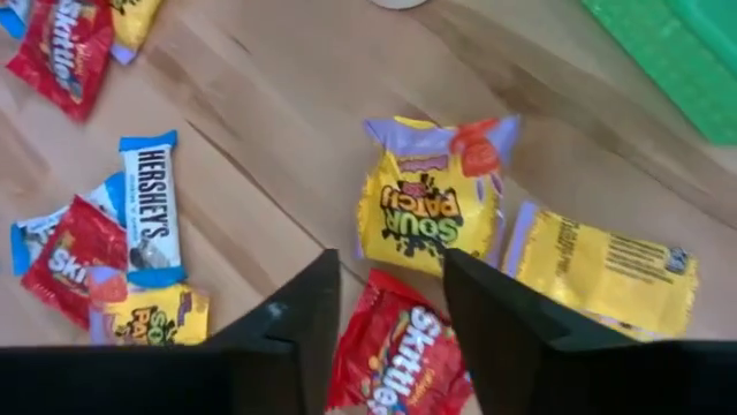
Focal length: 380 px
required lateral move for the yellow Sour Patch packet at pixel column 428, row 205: right
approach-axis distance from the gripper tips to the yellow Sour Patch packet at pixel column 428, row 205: 6.1 cm
